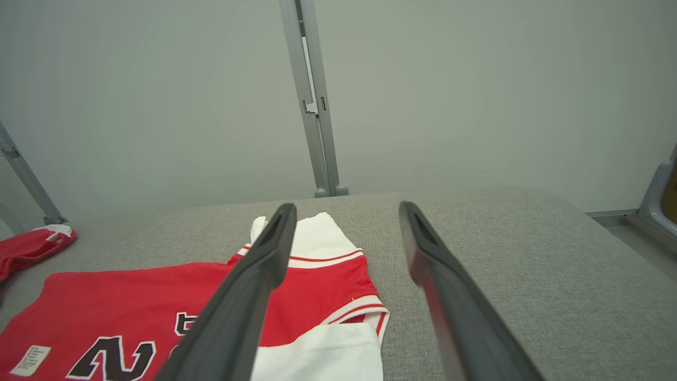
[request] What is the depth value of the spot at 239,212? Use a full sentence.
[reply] The camera is separated from the spot at 239,212 by 0.444 m.
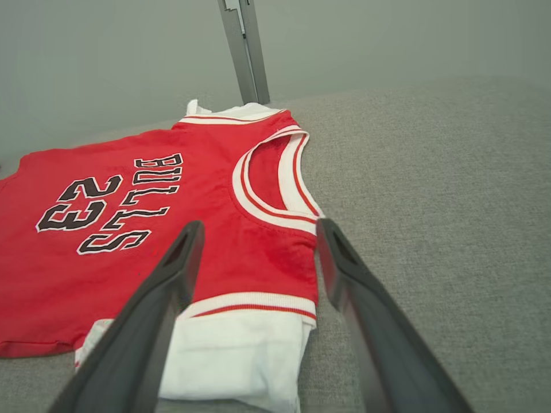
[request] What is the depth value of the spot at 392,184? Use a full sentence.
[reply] The camera is separated from the spot at 392,184 by 0.242 m.
